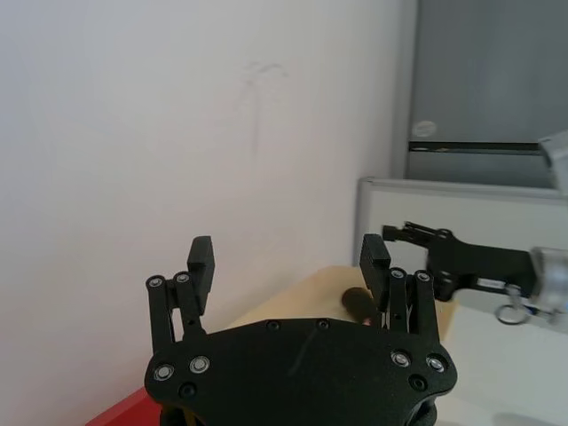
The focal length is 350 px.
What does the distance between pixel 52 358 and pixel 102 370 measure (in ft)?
0.21

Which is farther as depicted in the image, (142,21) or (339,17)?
(339,17)

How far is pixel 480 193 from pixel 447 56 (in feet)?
1.84

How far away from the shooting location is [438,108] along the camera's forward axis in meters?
1.13

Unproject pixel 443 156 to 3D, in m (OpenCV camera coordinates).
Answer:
(0.524, -0.190, 1.139)

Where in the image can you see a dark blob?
[358,302]

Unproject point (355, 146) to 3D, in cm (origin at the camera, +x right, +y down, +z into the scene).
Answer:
(19.4, -18.1, 93.6)

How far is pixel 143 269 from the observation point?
41.6 cm

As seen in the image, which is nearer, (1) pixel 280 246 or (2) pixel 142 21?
(2) pixel 142 21

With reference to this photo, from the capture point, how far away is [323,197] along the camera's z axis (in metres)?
0.82

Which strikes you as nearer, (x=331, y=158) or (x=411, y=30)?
(x=331, y=158)

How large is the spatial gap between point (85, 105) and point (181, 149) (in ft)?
0.43

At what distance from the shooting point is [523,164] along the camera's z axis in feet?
3.37

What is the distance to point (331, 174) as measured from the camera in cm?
83.6

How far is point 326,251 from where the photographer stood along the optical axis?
0.86 meters

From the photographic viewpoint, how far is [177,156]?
448 millimetres

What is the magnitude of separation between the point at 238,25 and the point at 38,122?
0.33m

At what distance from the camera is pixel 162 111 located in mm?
420
